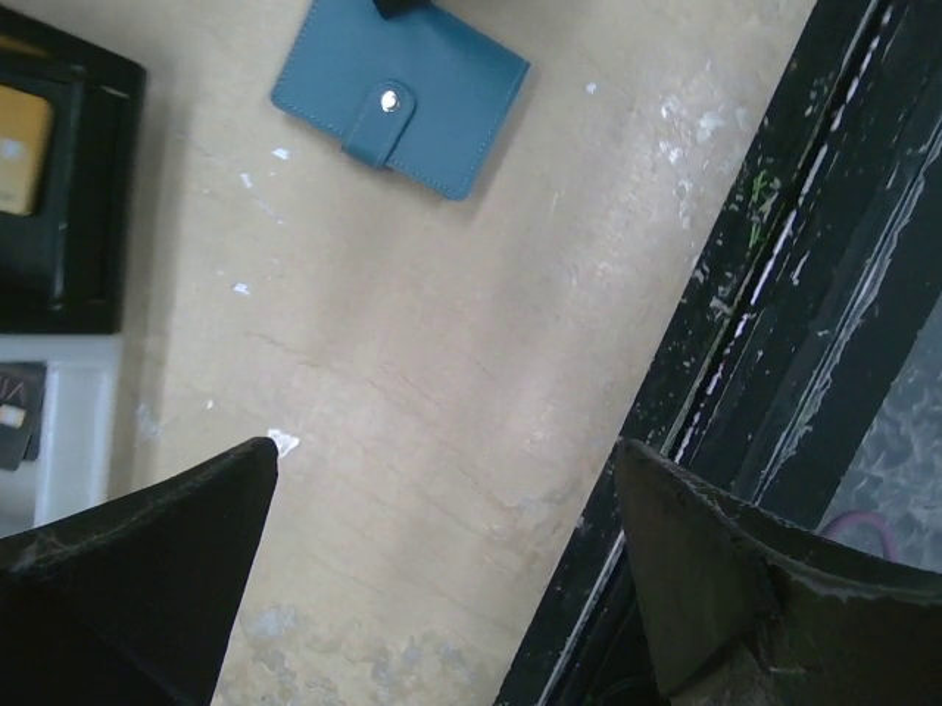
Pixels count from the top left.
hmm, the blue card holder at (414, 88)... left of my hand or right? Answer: Left!
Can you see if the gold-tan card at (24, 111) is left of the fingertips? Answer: Yes.
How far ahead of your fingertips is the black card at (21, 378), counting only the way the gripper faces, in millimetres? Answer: About 101 mm.
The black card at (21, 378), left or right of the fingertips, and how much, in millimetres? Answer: About 217 mm left.
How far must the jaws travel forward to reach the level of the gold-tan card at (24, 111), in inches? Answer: Estimated 7.0 in.
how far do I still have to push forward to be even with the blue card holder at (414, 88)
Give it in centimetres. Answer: 19.7 cm or so.
